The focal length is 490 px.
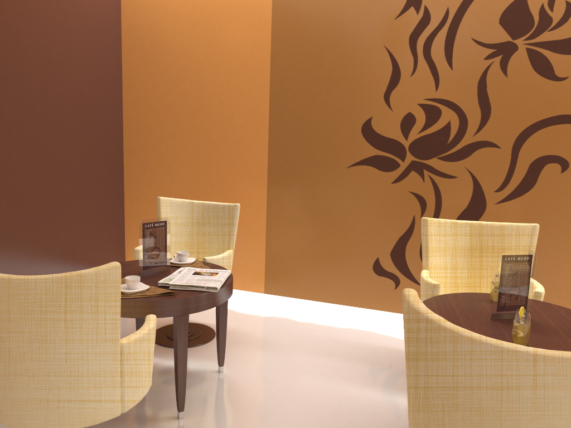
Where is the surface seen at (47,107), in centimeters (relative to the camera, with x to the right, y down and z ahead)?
(-187, -84, 389)

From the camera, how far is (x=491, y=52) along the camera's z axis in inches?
142

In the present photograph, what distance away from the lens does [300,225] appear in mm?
4286

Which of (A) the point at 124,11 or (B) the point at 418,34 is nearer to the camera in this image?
(B) the point at 418,34

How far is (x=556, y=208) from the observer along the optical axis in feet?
11.8

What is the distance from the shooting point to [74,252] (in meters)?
4.31

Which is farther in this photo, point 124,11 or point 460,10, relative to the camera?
point 124,11

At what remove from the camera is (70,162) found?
4172mm

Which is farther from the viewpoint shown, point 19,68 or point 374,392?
point 19,68

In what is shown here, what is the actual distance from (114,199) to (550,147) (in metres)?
3.75

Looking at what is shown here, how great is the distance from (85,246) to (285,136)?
2042 mm

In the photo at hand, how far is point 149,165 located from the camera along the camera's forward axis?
4739mm

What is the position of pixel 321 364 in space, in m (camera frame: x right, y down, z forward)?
(0.24, 1.02, 3.34)

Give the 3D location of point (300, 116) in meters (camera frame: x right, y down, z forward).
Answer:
(0.12, -0.82, 4.16)

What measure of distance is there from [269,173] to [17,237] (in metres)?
2.04

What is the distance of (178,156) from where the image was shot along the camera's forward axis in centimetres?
462

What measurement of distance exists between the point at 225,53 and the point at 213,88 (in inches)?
12.5

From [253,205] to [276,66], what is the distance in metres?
1.22

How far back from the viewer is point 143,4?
14.9 ft

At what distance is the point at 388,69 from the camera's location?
12.7 feet

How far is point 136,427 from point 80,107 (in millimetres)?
2797

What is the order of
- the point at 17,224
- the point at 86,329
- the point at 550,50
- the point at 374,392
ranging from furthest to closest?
the point at 17,224
the point at 550,50
the point at 374,392
the point at 86,329

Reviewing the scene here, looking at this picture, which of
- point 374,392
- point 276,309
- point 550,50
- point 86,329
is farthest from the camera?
point 276,309
